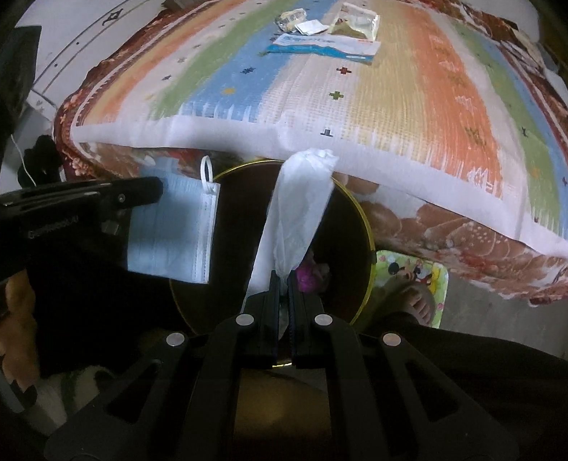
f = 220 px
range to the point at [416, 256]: 0.445 m
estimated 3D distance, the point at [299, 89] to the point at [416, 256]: 0.427 m
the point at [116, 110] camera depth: 0.316 m
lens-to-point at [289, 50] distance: 0.271 m
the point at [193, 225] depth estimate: 0.167 m
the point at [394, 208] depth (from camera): 0.255 m
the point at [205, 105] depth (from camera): 0.250 m
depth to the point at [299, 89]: 0.230 m
